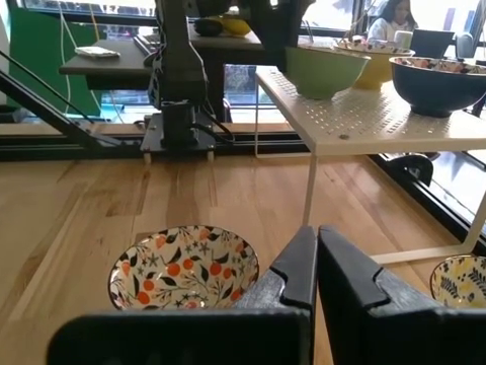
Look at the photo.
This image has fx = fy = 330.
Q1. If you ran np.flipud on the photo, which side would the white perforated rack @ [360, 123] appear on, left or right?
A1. right

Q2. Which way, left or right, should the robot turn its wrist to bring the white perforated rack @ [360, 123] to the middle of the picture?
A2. right

